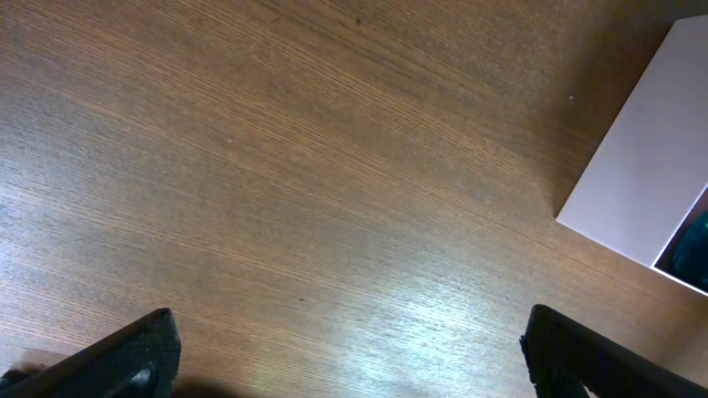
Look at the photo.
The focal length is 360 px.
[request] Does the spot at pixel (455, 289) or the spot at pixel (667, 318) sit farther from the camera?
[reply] The spot at pixel (667, 318) is the farther one.
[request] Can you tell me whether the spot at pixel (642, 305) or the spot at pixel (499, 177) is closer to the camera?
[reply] The spot at pixel (499, 177), it seems.
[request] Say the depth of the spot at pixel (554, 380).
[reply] Depth: 83mm.
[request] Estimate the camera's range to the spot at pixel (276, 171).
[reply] Roughly 269mm.
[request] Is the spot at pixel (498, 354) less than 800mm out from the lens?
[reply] Yes
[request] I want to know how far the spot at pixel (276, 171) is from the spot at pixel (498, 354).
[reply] Looks like 291mm.
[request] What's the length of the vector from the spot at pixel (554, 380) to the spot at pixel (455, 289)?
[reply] They're about 256mm apart.
